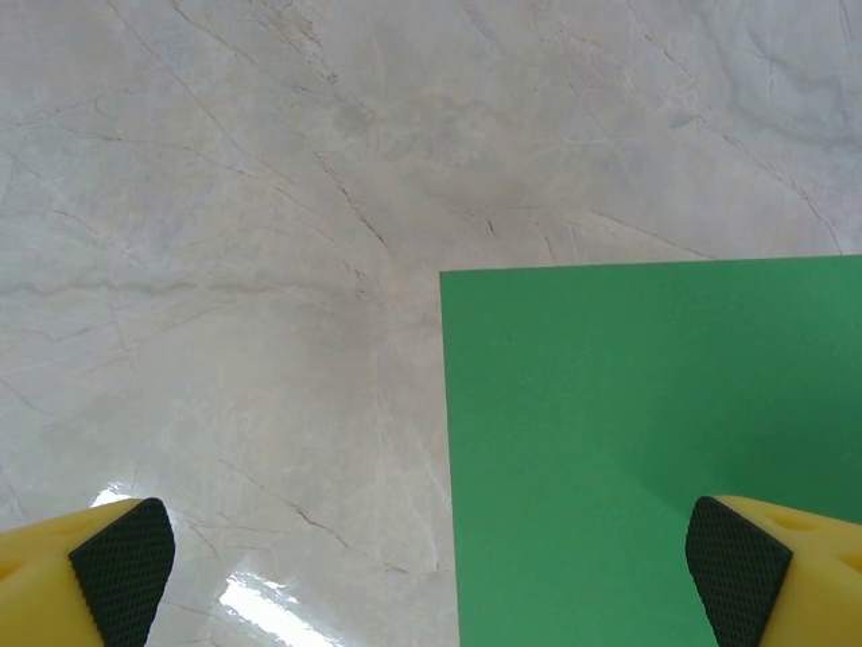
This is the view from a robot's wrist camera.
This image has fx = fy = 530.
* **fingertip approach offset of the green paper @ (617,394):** 0.103 m.
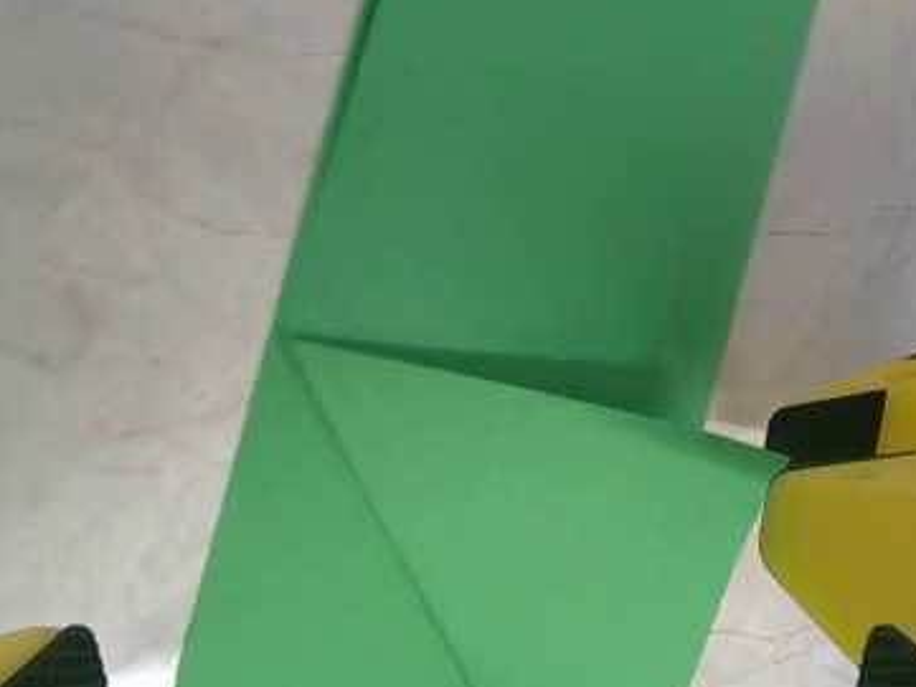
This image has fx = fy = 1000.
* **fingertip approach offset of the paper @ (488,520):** 0.065 m.
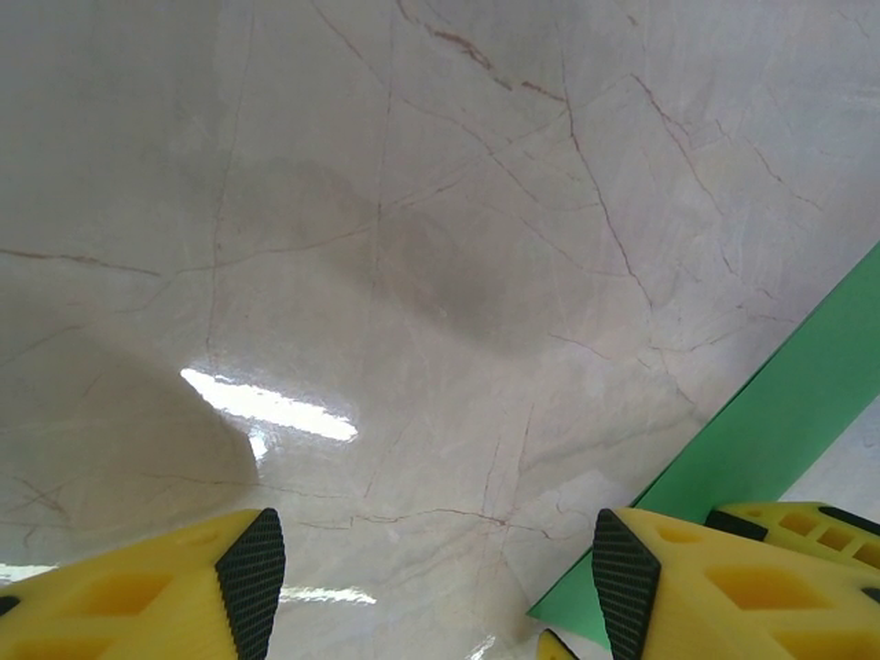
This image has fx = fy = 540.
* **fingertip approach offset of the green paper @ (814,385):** 0.106 m.
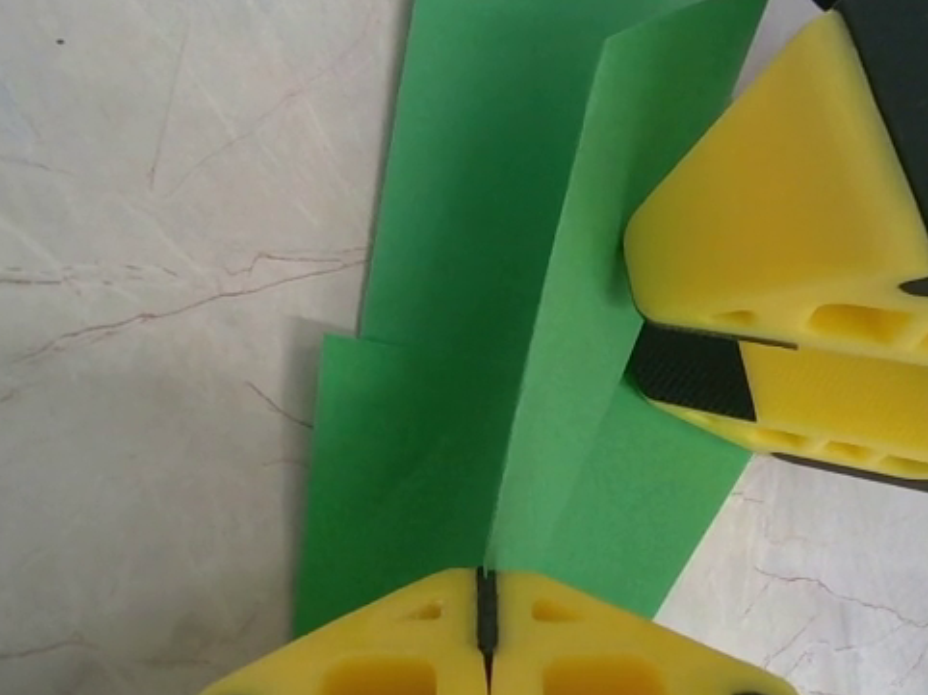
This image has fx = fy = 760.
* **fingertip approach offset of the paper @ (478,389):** 0.034 m.
